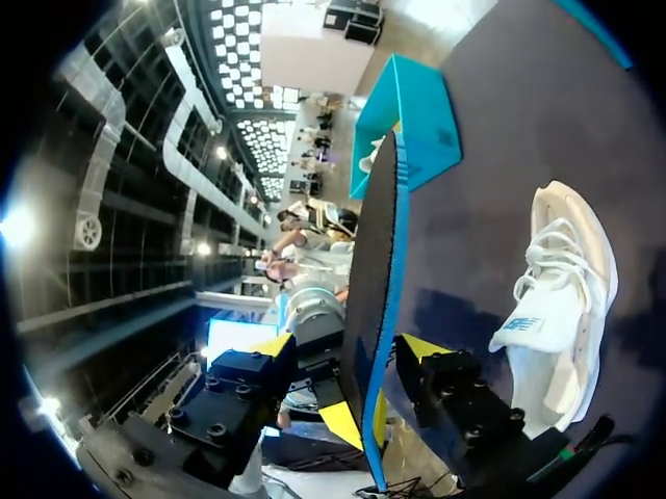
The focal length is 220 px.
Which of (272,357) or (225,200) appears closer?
(272,357)

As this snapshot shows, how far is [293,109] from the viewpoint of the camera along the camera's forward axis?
598.4 cm

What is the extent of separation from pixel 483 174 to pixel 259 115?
809.2 cm

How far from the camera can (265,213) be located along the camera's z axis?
25.379ft

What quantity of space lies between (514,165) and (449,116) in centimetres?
20.9

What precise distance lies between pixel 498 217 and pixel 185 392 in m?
8.154

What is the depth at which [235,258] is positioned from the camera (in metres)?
7.507

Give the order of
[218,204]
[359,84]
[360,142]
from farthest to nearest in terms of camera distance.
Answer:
[218,204]
[359,84]
[360,142]

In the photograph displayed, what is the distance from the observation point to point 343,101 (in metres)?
5.327

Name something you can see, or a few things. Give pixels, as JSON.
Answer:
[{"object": "insole", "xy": [376, 312]}]

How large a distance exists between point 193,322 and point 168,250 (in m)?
2.767

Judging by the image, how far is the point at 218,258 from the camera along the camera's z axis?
723.0 centimetres

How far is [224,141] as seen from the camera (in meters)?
6.321

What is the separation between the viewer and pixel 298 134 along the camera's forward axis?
21.333 feet

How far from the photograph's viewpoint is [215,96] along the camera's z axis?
4828 millimetres

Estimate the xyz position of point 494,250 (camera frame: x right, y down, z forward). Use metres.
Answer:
(0.236, -0.009, 0.295)

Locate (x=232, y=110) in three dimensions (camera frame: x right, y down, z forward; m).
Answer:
(-4.079, -5.144, 5.720)

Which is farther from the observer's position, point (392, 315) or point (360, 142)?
point (360, 142)
